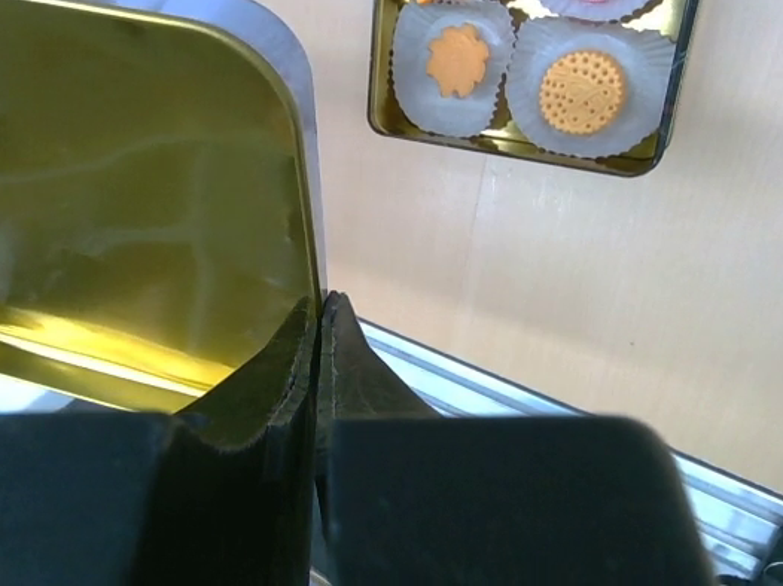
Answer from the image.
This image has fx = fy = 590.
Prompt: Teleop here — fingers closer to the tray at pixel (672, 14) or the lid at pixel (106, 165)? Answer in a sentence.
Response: The lid is the nearer one.

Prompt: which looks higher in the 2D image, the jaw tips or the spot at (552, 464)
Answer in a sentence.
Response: The jaw tips are higher in the 2D image.

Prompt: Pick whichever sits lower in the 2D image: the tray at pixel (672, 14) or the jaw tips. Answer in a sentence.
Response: In the 2D image, the jaw tips appear lower than the tray at pixel (672, 14).

